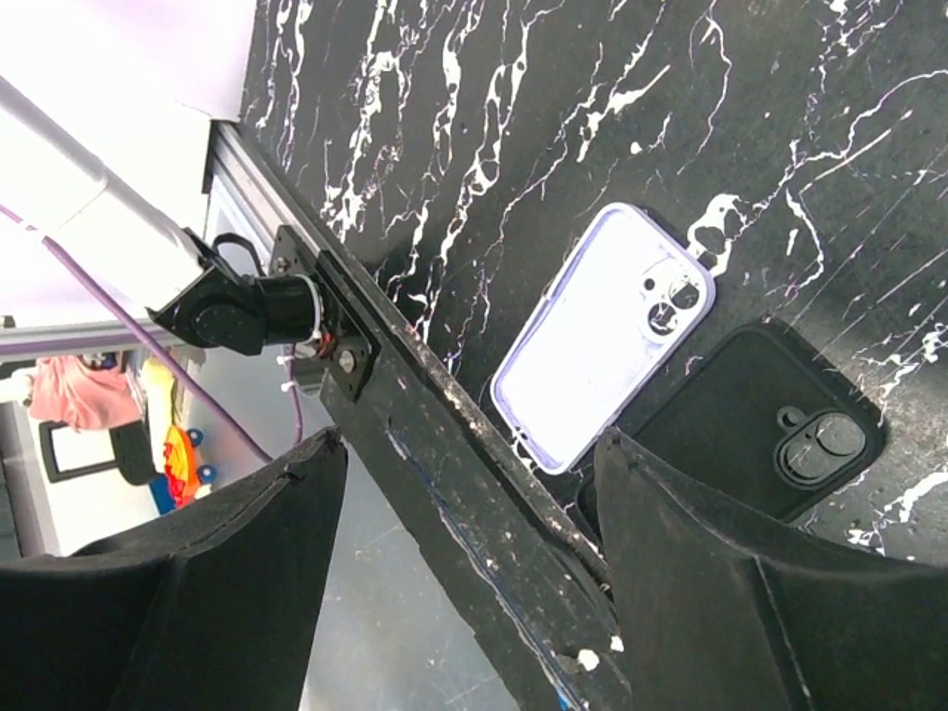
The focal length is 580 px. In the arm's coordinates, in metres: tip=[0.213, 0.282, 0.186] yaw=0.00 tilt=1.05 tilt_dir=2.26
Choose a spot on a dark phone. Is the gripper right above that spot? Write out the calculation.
Dark phone: pixel (765, 425)
Spot straight below the gripper: (746, 373)
Error right in the image ≈ 0.010 m
Error up in the image ≈ -0.023 m
Image right, in the arm's axes = (cos(yaw), sin(yaw)) = (cos(0.00), sin(0.00)) = (1.000, 0.000)
Image up, in the arm's axes = (-sin(yaw), cos(yaw)) = (0.000, 1.000)
Move = error right × image right + error up × image up = 0.010 × (1.000, 0.000) + (-0.023) × (0.000, 1.000) = (0.010, -0.023) m
Target = tip + move = (0.213, 0.282) + (0.010, -0.023) = (0.223, 0.259) m
Distance to move = √(0.010² + (-0.023)²) = 0.025 m
Lined up (within 0.02 m)? 0.025 ≥ 0.02, so no
